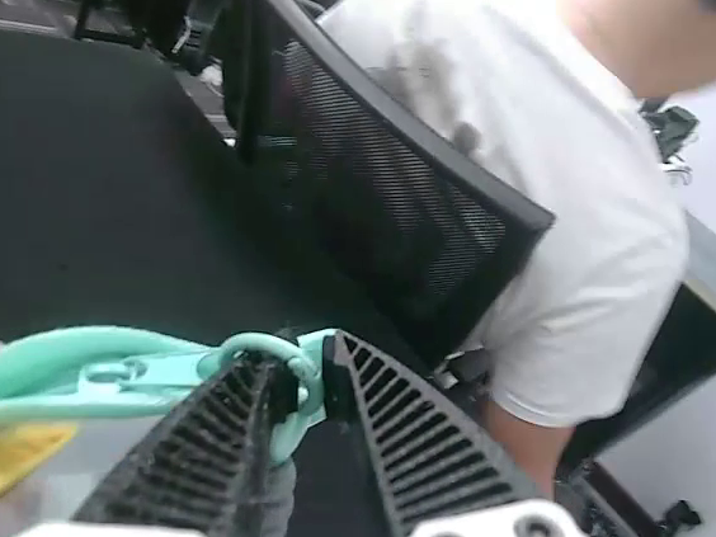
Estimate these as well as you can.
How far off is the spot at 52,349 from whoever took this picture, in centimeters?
13.5 centimetres
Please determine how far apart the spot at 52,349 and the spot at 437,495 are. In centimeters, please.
9.7 centimetres
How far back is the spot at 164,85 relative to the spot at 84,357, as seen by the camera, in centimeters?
57.5 centimetres
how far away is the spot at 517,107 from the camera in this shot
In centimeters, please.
45.0 centimetres
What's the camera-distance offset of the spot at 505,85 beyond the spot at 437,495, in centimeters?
36.7 centimetres
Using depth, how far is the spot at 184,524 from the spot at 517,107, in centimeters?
43.1 centimetres
